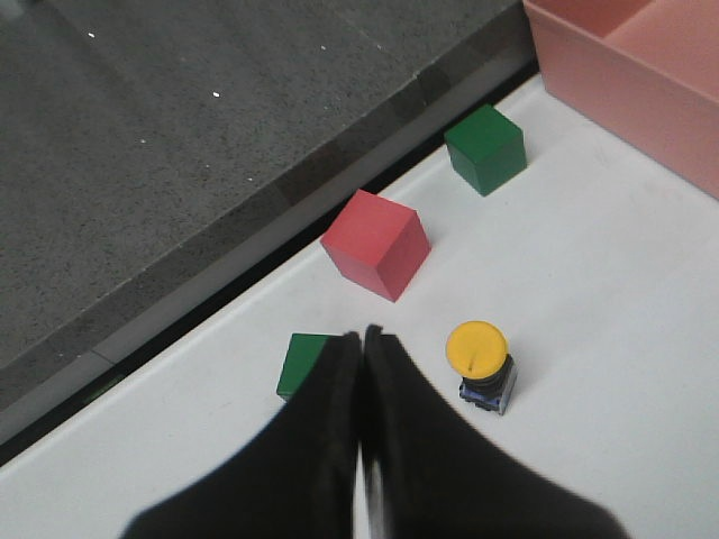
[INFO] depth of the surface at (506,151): 46.4 centimetres
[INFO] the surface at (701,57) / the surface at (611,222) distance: 18.6 centimetres
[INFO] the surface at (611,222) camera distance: 43.9 centimetres
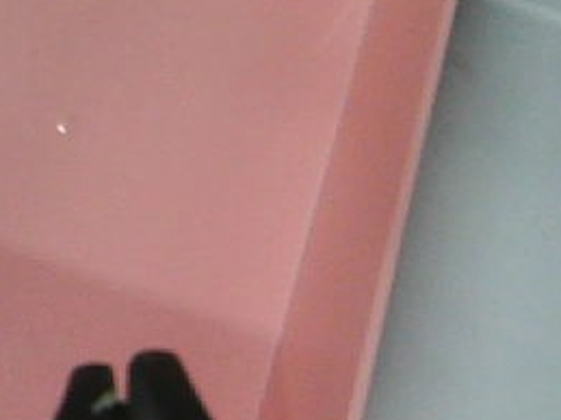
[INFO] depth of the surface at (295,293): 42.7 centimetres
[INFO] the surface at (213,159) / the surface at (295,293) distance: 6.6 centimetres
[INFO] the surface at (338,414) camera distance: 32.6 centimetres
